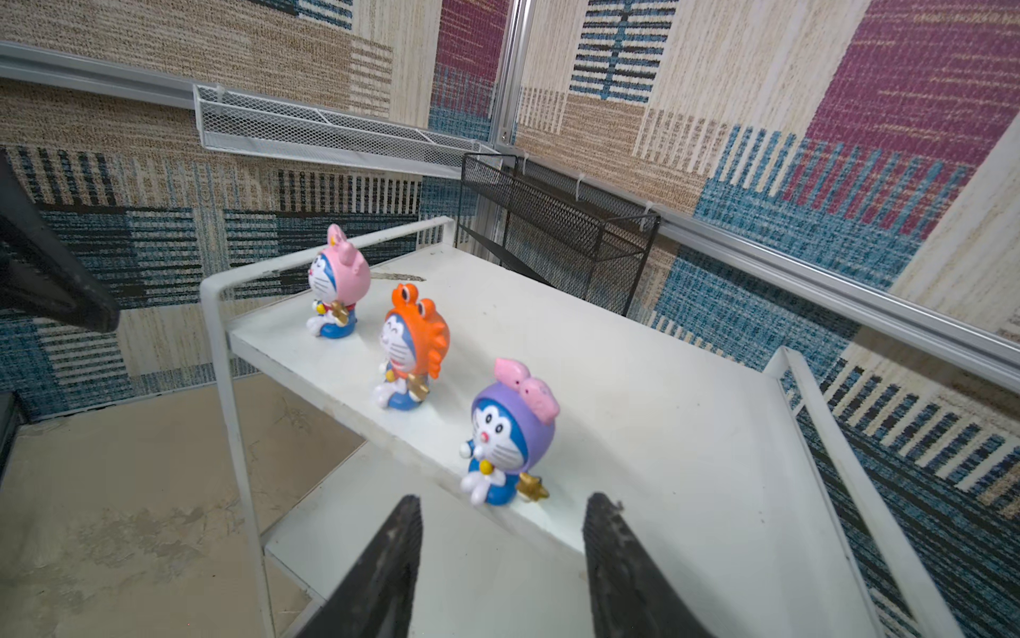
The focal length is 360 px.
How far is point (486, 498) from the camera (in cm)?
13.0
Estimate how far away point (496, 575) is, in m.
0.27
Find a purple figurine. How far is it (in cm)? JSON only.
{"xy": [510, 436], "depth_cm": 11.2}
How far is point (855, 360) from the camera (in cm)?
39.1
